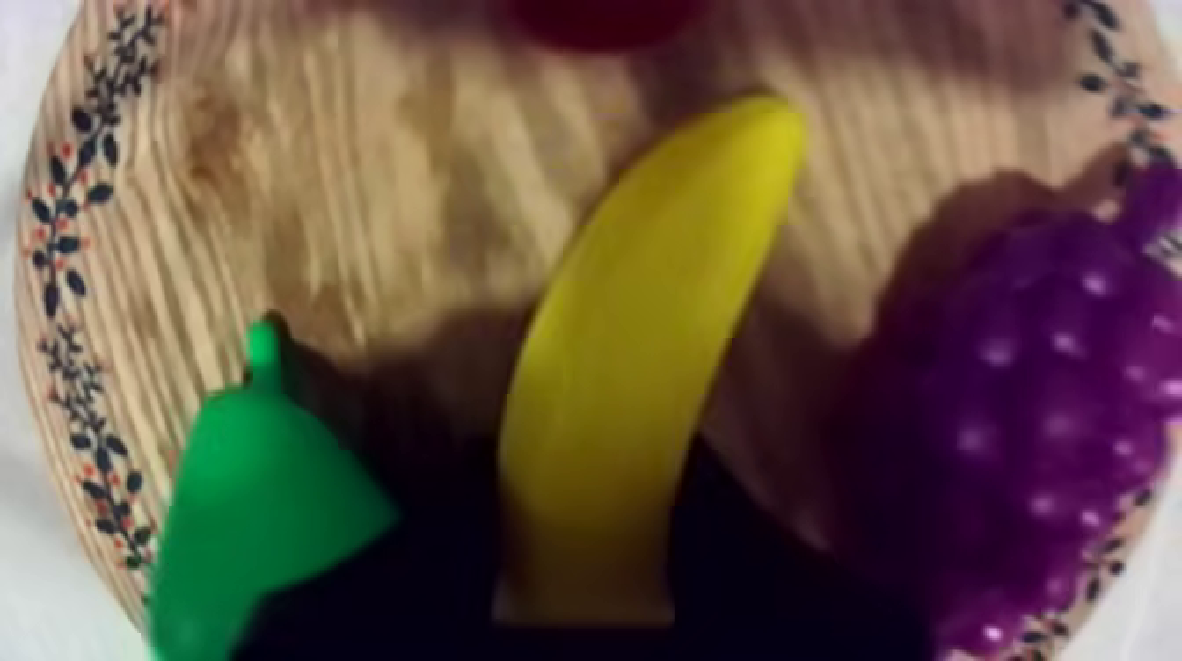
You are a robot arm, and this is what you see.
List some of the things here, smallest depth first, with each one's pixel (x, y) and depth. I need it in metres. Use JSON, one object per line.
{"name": "red toy fruit", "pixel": [998, 422], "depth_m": 0.100}
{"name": "green toy pear", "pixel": [266, 501], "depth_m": 0.109}
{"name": "round wooden plate", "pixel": [393, 180], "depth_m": 0.127}

